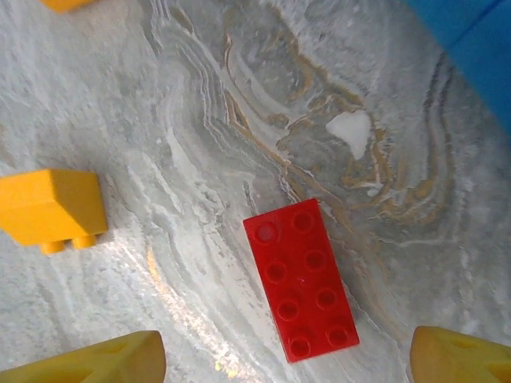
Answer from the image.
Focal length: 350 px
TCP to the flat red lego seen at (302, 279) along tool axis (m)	0.05
